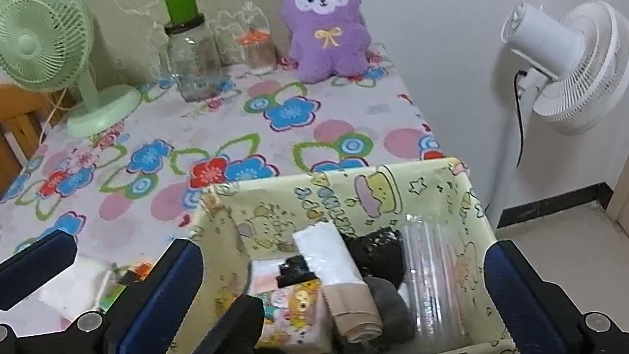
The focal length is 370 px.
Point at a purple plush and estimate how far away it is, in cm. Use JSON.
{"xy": [320, 7], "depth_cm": 59.1}
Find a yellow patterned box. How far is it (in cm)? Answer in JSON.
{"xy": [243, 222], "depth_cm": 28.6}
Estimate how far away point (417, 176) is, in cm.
27.1
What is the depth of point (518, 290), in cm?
8.7
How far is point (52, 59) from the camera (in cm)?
44.3
